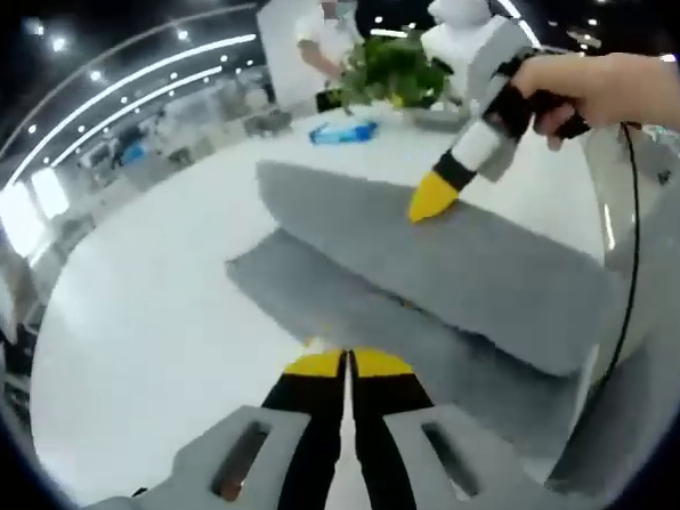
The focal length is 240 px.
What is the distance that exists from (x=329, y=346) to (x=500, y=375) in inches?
5.03

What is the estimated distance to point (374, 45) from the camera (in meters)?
0.48

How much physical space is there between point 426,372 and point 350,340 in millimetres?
59

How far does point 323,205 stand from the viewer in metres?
0.23

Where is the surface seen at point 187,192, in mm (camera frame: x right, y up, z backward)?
(-409, 165, -540)

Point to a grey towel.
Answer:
[468,265]

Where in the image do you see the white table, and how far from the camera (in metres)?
(148,322), 0.211 metres

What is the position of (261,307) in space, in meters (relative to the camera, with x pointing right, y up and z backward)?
(-0.071, -0.048, -0.210)

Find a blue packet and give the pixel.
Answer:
(348, 131)

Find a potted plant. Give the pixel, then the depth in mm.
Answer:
(382, 71), 504 mm

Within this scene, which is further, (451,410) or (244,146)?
(244,146)

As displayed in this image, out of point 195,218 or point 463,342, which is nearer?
point 463,342

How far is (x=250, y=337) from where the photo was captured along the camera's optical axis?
187 millimetres

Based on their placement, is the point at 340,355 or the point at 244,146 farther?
the point at 244,146

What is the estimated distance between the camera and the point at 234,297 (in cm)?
22.6

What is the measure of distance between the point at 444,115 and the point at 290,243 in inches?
20.81

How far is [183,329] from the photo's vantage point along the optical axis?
20.1 cm

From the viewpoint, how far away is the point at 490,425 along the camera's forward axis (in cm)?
10.2

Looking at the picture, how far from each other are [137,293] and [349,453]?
0.34m

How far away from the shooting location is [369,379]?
0.08m

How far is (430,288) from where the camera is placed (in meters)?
0.16
